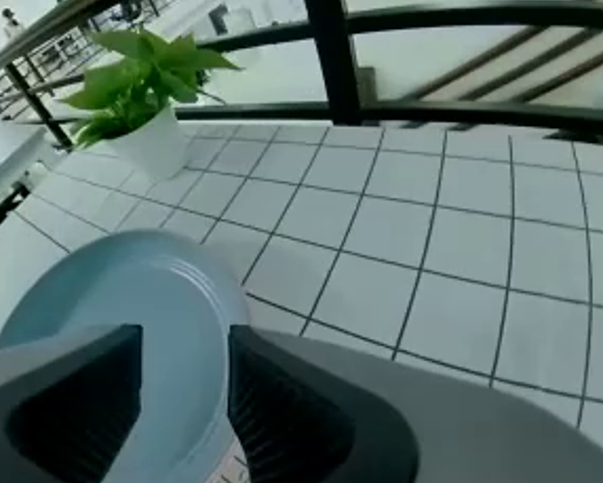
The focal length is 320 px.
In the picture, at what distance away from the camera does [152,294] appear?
28.3cm

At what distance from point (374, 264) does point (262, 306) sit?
3.89 inches

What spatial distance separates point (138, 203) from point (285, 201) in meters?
0.207

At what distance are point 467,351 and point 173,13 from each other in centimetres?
608.8

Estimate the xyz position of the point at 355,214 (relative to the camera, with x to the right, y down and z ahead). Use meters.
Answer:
(0.051, -0.025, 0.312)

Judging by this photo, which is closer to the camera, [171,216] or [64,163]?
[171,216]

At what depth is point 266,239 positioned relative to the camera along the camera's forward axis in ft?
1.031

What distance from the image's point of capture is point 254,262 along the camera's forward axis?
0.302m

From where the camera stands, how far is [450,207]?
11.57 inches

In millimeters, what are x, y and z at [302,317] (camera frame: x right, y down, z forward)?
(2, 61, 264)

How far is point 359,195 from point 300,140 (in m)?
0.118

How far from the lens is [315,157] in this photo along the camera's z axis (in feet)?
1.205

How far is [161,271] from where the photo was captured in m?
0.292

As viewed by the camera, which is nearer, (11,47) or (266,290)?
(266,290)

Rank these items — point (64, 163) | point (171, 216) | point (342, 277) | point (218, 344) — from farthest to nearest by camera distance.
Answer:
point (64, 163) → point (171, 216) → point (342, 277) → point (218, 344)

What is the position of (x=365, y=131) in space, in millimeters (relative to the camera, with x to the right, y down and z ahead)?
(80, -126, 374)

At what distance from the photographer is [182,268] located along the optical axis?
0.286 metres

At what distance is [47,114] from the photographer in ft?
3.508

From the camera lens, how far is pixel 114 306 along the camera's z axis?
0.278 metres

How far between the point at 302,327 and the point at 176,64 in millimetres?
307

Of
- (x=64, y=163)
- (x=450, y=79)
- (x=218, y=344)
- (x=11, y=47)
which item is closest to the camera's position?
(x=218, y=344)

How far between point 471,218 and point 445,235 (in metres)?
0.029
